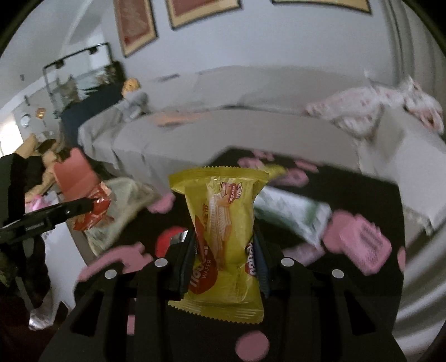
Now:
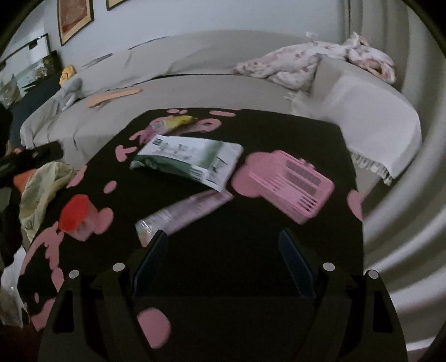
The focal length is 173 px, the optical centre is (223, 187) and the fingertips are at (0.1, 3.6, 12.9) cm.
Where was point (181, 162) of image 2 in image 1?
[287, 218]
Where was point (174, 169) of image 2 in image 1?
[278, 222]
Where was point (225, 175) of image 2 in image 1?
[319, 232]
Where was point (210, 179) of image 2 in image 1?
[311, 236]
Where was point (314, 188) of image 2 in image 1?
[377, 248]
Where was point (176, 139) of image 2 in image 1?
[277, 193]
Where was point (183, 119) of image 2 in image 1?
[278, 171]
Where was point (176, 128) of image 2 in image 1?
[273, 179]
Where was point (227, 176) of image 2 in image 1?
[320, 233]
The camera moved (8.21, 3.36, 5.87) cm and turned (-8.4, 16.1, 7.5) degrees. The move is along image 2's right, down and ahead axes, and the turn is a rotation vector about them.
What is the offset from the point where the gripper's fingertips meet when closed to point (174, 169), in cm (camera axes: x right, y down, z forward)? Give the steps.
In image 1: (278, 222)
Lens distortion: too large to triangulate
Depth ≈ 22.4 cm
Right of the camera ≈ -6.6 cm
Down from the camera ≈ -2.4 cm
Offset = (right, down, depth) - fingertips = (-6.6, -2.4, 22.4) - (0.1, 3.6, 12.9) = (-6.7, -6.0, 9.5) cm
If I closed now, would that point be between the fingertips? no
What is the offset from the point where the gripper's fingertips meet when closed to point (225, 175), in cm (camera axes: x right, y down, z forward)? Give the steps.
In image 1: (319, 232)
Lens distortion: too large to triangulate
Depth ≈ 21.4 cm
Right of the camera = (x - centre x) × depth / focal length = (225 - 223) × 21.4 / 173 = 0.2 cm
Down from the camera = (y - centre y) × depth / focal length = (175 - 187) × 21.4 / 173 = -1.5 cm
Offset = (right, down, depth) - fingertips = (0.2, -1.5, 21.4) - (0.1, 3.6, 12.9) = (0.1, -5.1, 8.5) cm
If I closed now, would that point be between the fingertips? no
